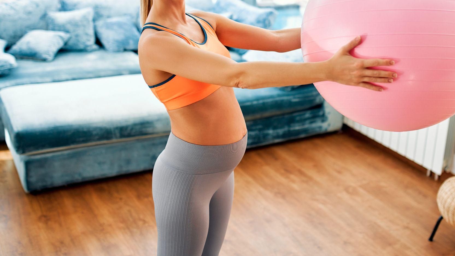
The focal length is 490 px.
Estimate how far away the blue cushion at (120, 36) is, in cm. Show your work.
Opposite edges: (95, 32), (140, 32)
True size ≈ 35.9 cm
Size in pixels = 140 − 95 = 45 px
Distance = focal length × true size / size in pixels = 490 × 35.9 / 45 = 390.9 cm
